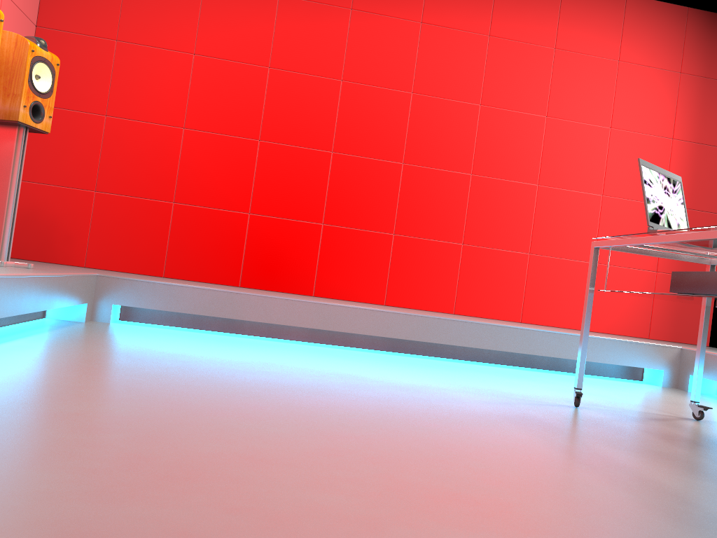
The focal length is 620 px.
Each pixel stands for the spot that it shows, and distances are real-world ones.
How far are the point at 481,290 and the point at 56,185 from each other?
9.63ft

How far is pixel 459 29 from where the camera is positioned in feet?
14.4

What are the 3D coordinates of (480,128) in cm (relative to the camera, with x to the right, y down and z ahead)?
(87, -100, 441)

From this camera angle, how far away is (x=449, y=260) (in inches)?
172

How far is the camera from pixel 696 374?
8.51 ft

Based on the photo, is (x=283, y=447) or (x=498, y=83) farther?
(x=498, y=83)

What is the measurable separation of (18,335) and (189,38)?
2452mm

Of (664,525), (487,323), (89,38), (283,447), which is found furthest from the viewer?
(89,38)

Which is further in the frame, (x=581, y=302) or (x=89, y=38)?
(x=581, y=302)

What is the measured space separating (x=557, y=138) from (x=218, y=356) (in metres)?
3.06

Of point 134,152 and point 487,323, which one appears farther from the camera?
point 134,152

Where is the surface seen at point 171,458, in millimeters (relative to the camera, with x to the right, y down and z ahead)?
(-361, 365, 1197)

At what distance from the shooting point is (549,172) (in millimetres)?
4484

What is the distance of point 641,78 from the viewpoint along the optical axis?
181 inches

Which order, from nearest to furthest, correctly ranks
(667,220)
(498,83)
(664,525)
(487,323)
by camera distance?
(664,525) → (667,220) → (487,323) → (498,83)

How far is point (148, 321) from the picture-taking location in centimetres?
351

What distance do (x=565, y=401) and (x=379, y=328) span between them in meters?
1.17

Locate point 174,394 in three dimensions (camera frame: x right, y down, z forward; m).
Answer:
(-0.52, 0.36, 1.77)

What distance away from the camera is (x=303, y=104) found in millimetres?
4236

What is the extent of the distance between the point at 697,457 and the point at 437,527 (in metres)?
1.20

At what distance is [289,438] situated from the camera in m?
1.46

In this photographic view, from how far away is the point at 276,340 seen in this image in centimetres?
354

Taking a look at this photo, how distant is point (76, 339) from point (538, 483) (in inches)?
78.0
